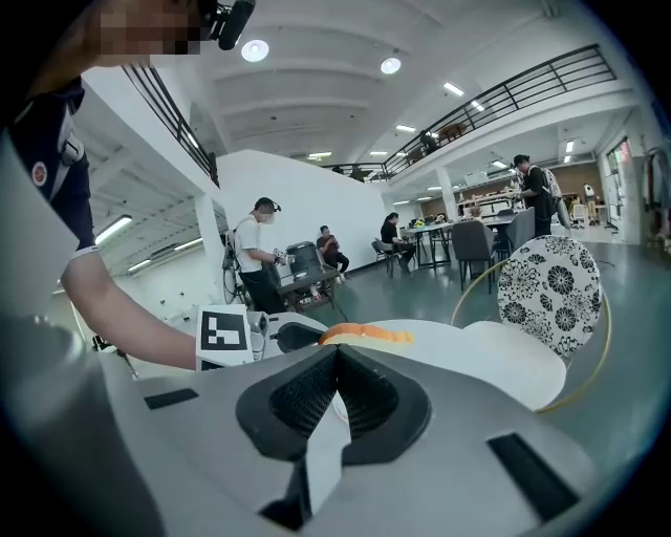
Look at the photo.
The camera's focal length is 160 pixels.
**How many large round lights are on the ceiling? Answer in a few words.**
Two round lights

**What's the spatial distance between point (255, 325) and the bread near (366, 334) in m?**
0.15 m

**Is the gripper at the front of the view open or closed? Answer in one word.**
Closed

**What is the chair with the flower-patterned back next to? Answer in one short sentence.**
The flower-patterned chair is next to the white table.

